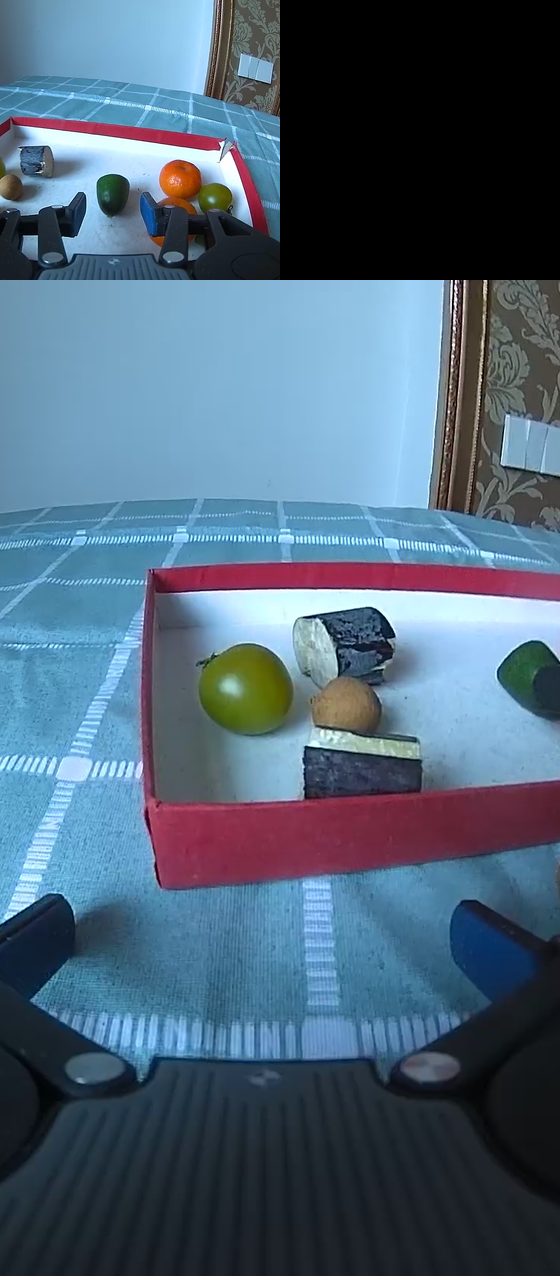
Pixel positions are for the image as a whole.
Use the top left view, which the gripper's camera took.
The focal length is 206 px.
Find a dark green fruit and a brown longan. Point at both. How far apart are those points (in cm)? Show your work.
Dark green fruit: pixel (113, 194), depth: about 17.4 cm
Brown longan: pixel (9, 186), depth: about 17.6 cm
Difference across the image: about 9.8 cm
Depth difference = 17.6 - 17.4 = 0.2 cm
Straight-line distance = sqrt(difference across the image^2 + depth difference^2) = sqrt(9.8^2 + 0.2^2) = 9.8 cm
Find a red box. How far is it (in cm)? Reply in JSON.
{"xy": [116, 131], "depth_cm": 25.9}
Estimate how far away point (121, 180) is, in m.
0.183
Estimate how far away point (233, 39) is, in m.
0.566
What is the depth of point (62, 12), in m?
0.640
